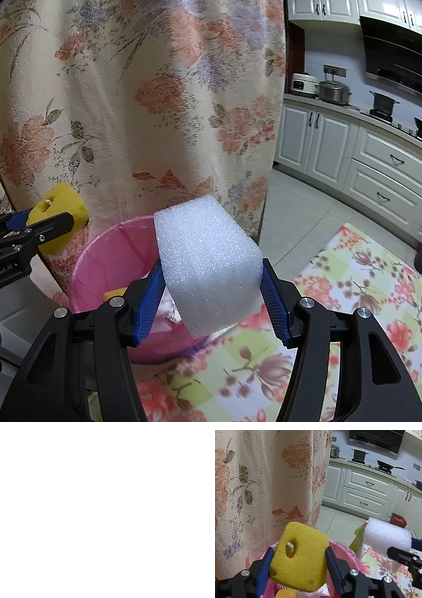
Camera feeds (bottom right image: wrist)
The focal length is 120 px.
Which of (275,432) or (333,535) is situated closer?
(275,432)

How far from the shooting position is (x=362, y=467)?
1470 millimetres

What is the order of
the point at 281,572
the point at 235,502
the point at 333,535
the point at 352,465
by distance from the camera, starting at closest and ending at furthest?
the point at 281,572 → the point at 235,502 → the point at 333,535 → the point at 352,465

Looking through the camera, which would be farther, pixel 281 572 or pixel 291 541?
pixel 291 541

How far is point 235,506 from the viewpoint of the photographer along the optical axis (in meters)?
0.147

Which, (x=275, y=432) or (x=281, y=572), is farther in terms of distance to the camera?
(x=275, y=432)

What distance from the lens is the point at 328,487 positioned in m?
1.787

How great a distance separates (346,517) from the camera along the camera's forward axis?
1.791m

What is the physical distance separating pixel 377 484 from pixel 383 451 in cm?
76.7

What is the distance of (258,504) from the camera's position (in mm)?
214

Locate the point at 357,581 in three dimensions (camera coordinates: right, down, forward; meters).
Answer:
(0.027, 0.043, 0.066)

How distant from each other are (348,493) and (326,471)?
1235 mm

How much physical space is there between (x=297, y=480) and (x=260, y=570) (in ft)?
0.783

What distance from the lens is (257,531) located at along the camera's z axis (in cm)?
23.0

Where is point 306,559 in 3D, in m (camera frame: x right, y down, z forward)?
(-0.010, 0.041, 0.101)

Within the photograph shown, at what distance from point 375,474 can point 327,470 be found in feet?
4.012

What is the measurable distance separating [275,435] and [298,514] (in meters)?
0.215

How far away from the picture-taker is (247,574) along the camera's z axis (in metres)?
0.062

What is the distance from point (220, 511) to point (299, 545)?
0.096 m

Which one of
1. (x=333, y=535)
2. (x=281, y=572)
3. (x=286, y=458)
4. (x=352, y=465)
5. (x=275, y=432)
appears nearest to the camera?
(x=281, y=572)

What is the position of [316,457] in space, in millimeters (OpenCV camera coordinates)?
(-2, -199, 389)

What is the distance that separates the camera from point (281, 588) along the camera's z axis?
300mm

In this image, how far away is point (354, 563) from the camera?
26.2 centimetres
